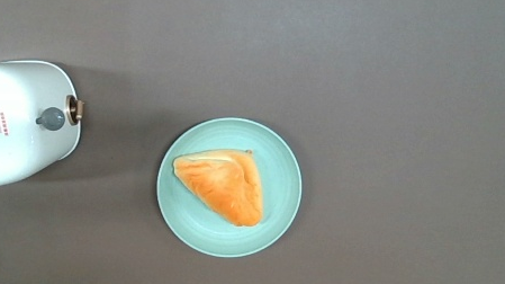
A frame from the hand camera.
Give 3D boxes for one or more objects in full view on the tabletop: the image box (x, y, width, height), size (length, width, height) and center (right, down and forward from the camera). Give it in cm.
- light green plate: [157, 118, 144, 139]; [19.7, 19.5, 1.7]; [-3.2, 6.5, 61.4] cm

